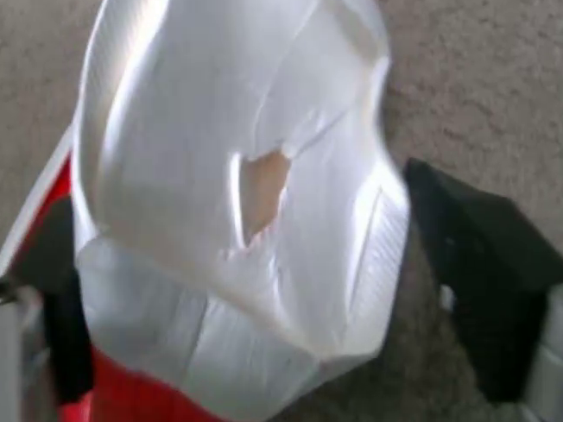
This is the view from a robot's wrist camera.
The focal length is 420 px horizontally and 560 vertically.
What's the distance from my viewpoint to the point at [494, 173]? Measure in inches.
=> 5.6 in
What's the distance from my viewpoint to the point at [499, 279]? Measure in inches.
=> 3.6 in
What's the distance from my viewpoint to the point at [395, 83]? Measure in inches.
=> 5.8 in
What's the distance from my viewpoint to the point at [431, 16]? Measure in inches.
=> 5.9 in
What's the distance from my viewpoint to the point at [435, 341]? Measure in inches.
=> 5.3 in
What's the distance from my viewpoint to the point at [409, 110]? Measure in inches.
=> 5.7 in
